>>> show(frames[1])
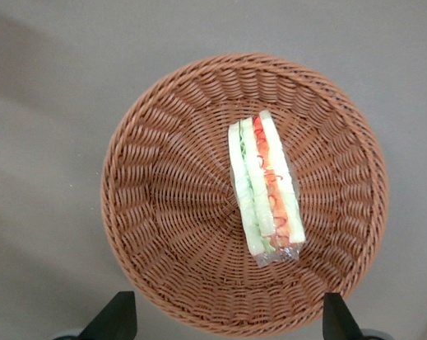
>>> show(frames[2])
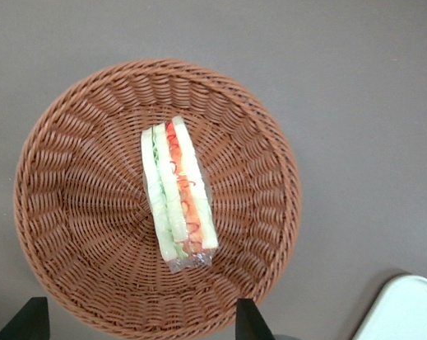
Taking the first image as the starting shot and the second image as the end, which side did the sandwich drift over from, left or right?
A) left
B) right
B) right

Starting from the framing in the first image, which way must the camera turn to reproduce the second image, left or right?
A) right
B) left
A) right

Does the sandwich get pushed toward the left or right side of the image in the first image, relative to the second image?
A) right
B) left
A) right

